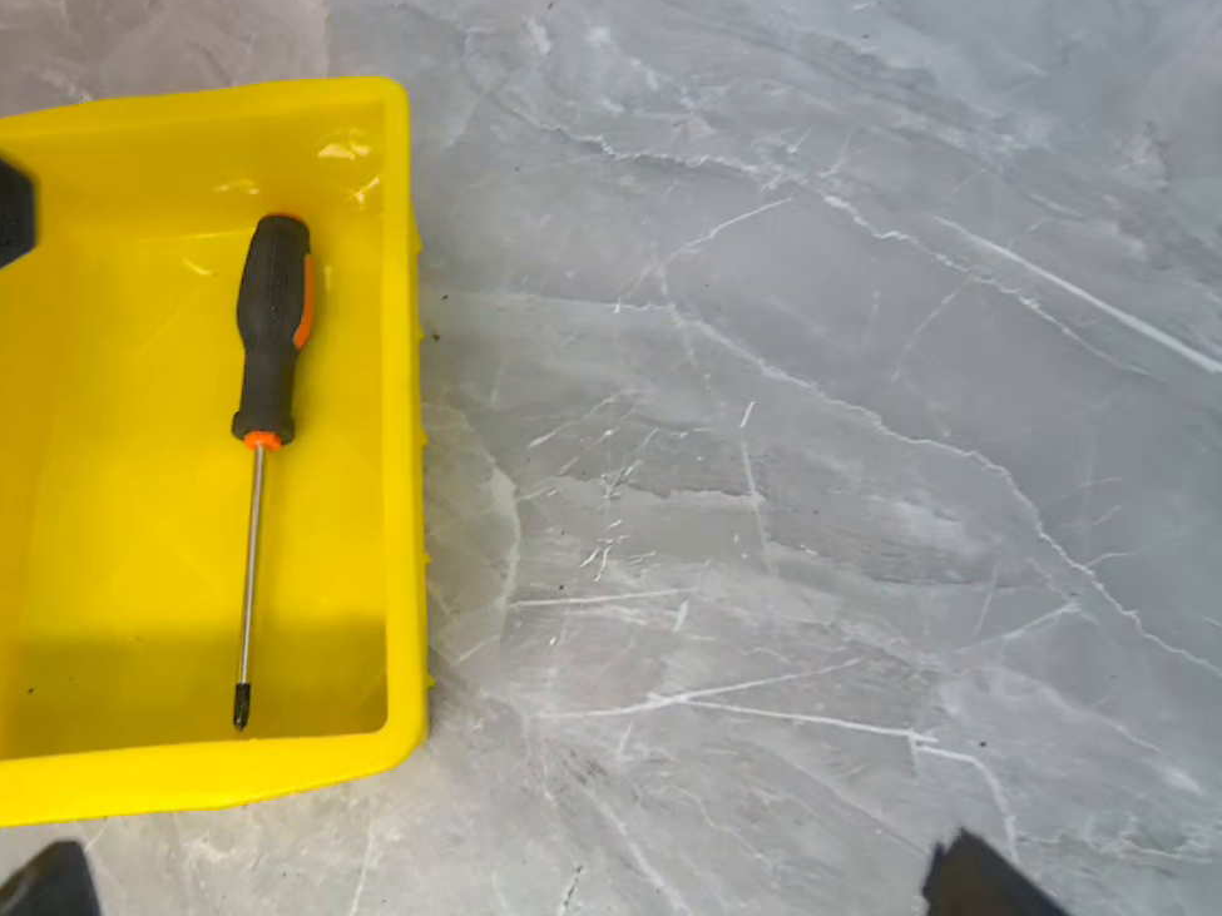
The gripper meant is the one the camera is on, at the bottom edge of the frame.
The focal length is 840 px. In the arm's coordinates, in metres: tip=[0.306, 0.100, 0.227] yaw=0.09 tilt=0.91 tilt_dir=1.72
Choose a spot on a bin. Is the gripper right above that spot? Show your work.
Bin: pixel (117, 778)
Going straight down, the gripper lands at: (571, 865)
Error right in the image ≈ -0.127 m
Error up in the image ≈ 0.020 m
Image right, in the arm's axes = (cos(yaw), sin(yaw)) = (cos(0.09), sin(0.09)) = (0.996, 0.090)
Image up, in the arm's axes = (-sin(yaw), cos(yaw)) = (-0.090, 0.996)
Move = error right × image right + error up × image up = -0.127 × (0.996, 0.090) + 0.020 × (-0.090, 0.996) = (-0.128, 0.008) m
New position = tip + move = (0.306, 0.100) + (-0.128, 0.008) = (0.178, 0.108) m
Length of the move = √((-0.128)² + 0.008²) = 0.128 m
Lined up (within 0.02 m)? 0.128 ≥ 0.02, so no
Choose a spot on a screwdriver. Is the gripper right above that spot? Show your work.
Screwdriver: pixel (267, 340)
Going straight down, the gripper lands at: (571, 865)
Error right in the image ≈ -0.120 m
Error up in the image ≈ 0.180 m
Image right, in the arm's axes = (cos(yaw), sin(yaw)) = (cos(0.09), sin(0.09)) = (0.996, 0.090)
Image up, in the arm's axes = (-sin(yaw), cos(yaw)) = (-0.090, 0.996)
Move = error right × image right + error up × image up = -0.120 × (0.996, 0.090) + 0.180 × (-0.090, 0.996) = (-0.136, 0.168) m
New position = tip + move = (0.306, 0.100) + (-0.136, 0.168) = (0.170, 0.268) m
Length of the move = √((-0.136)² + 0.168²) = 0.216 m
Lined up (within 0.02 m)? 0.216 ≥ 0.02, so no
